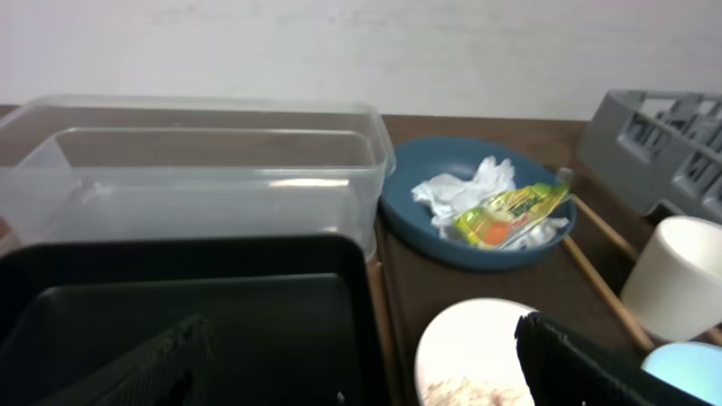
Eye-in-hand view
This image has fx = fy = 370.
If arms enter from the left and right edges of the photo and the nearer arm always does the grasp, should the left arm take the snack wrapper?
no
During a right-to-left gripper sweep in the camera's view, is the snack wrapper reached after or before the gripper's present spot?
before
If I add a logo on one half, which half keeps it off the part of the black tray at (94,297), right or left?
right
